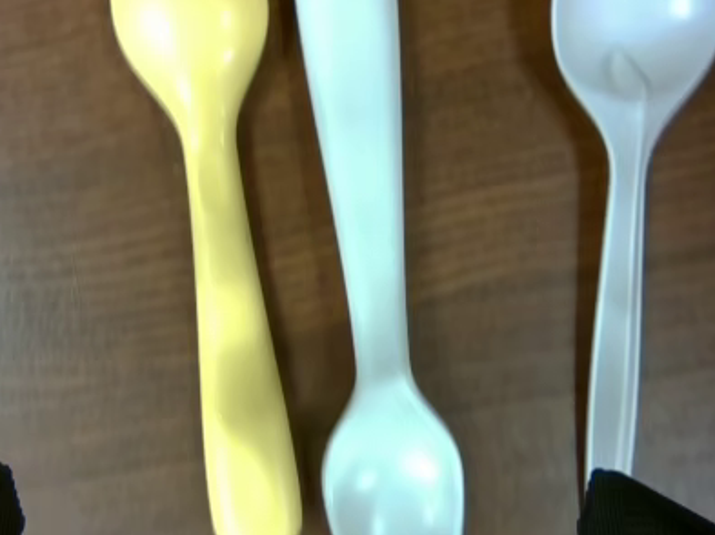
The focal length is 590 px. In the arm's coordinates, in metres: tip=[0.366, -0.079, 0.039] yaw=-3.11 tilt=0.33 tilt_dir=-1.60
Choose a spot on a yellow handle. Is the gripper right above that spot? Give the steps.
Yellow handle: at (253, 483)
Going straight down, the gripper lands at: (294, 400)
Error right in the image ≈ -0.011 m
Error up in the image ≈ -0.019 m
Image right, in the arm's axes = (cos(yaw), sin(yaw)) = (cos(-3.11), sin(-3.11)) = (-1.000, -0.032)
Image up, in the arm's axes = (-sin(yaw), cos(yaw)) = (0.032, -1.000)
Move = error right × image right + error up × image up = -0.011 × (-1.000, -0.032) + (-0.019) × (0.032, -1.000) = (0.010, 0.019) m
Target = tip + move = (0.366, -0.079) + (0.010, 0.019) = (0.376, -0.060) m
Distance to move = √(0.010² + 0.019²) = 0.021 m
Lined up (within 0.02 m)? 0.021 ≥ 0.02, so no
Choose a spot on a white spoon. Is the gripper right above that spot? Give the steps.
White spoon: at (641, 8)
Going straight down, the gripper lands at: (294, 400)
Error right in the image ≈ 0.071 m
Error up in the image ≈ 0.088 m
Image right, in the arm's axes = (cos(yaw), sin(yaw)) = (cos(-3.11), sin(-3.11)) = (-1.000, -0.032)
Image up, in the arm's axes = (-sin(yaw), cos(yaw)) = (0.032, -1.000)
Move = error right × image right + error up × image up = 0.071 × (-1.000, -0.032) + 0.088 × (0.032, -1.000) = (-0.068, -0.090) m
Target = tip + move = (0.366, -0.079) + (-0.068, -0.090) = (0.298, -0.169) m
Distance to move = √((-0.068)² + (-0.090)²) = 0.113 m
Lined up (within 0.02 m)? 0.113 ≥ 0.02, so no
